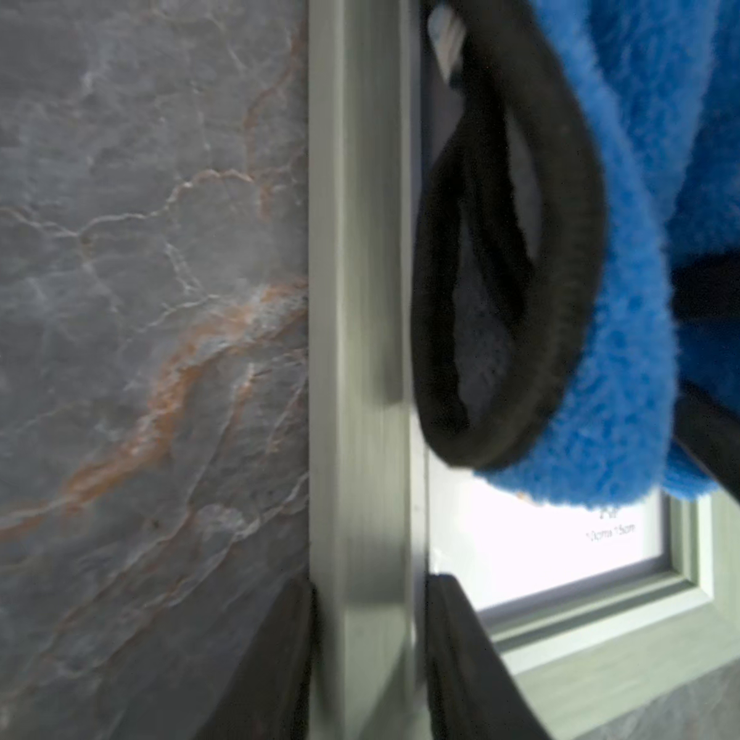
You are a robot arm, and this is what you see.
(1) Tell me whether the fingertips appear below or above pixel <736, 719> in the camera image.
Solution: above
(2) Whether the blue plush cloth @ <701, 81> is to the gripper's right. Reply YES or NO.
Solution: YES
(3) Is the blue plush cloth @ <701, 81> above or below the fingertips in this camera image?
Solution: above
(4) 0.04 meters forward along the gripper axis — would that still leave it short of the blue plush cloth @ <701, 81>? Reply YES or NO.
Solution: NO
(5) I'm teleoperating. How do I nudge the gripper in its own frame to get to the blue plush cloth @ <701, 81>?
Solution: 0.055 meters right, 0.096 meters up and 0.015 meters forward
